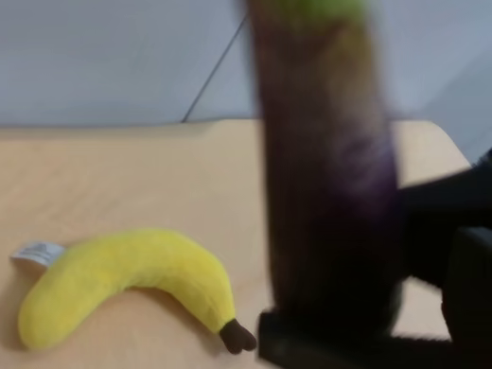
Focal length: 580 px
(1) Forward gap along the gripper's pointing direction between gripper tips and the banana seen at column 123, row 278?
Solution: 0.245 m.
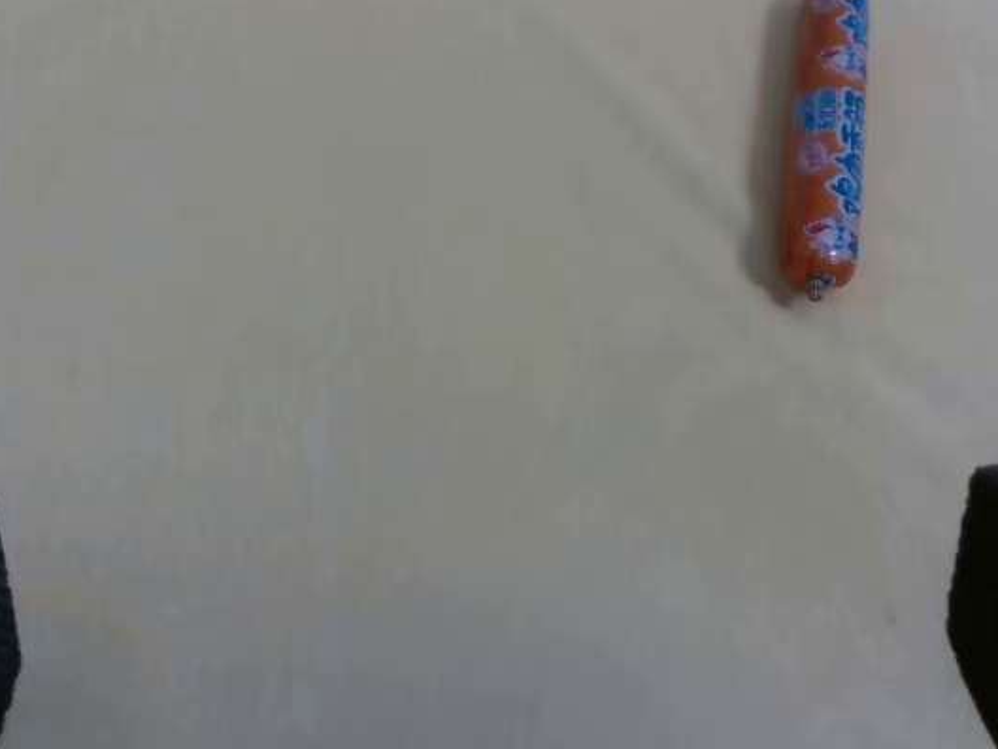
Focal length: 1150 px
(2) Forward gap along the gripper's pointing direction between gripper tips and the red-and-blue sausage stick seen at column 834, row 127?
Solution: 0.324 m.
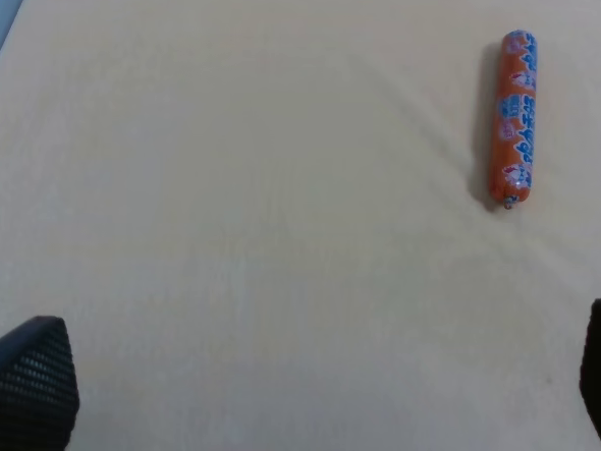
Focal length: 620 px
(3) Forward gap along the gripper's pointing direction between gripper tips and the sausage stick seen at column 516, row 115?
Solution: 0.325 m.
